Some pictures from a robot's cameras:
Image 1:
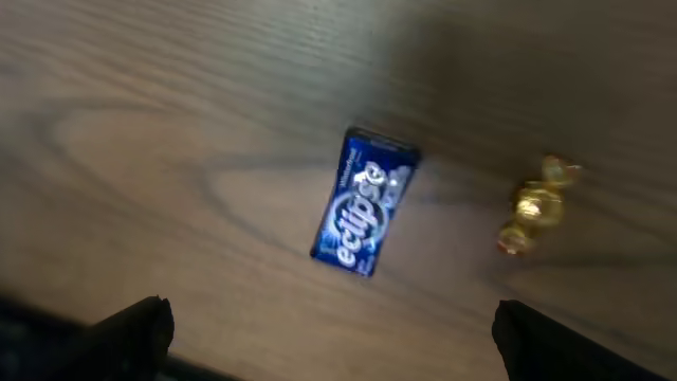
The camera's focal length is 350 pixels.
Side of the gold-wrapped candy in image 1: right.
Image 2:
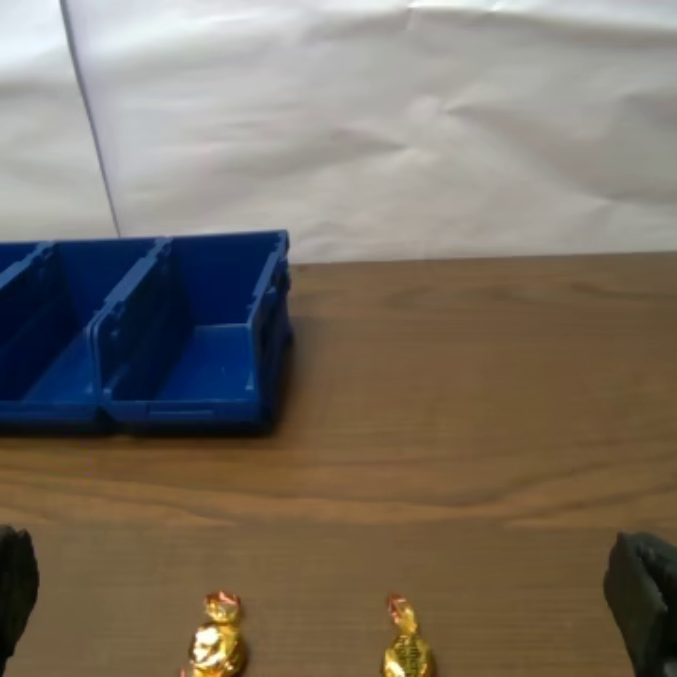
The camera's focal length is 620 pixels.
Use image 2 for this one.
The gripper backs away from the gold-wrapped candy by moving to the right.
